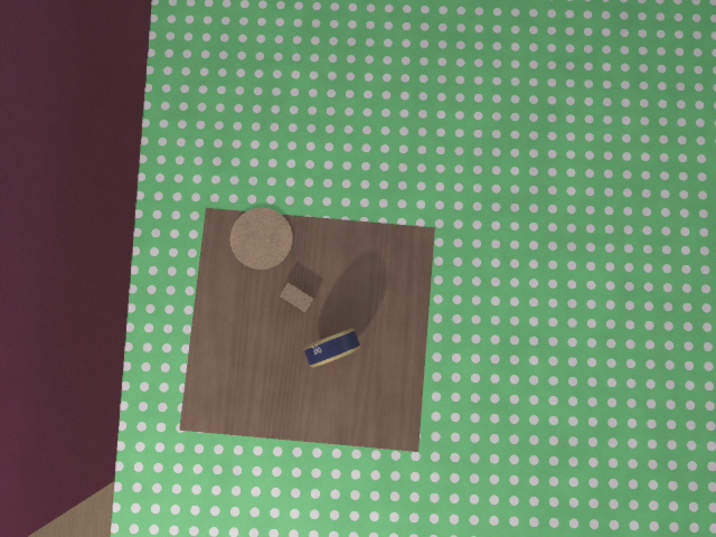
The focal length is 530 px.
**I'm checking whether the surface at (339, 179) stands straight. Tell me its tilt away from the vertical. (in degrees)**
90

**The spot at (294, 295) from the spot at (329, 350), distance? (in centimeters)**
12.1

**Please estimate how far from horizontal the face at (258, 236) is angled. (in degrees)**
0

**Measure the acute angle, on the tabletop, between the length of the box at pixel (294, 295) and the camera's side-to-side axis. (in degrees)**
32

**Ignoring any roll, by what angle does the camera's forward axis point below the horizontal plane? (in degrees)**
84

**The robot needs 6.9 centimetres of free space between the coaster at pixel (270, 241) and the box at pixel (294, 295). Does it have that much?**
no

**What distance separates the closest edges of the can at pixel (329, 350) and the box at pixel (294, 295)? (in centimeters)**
5.0

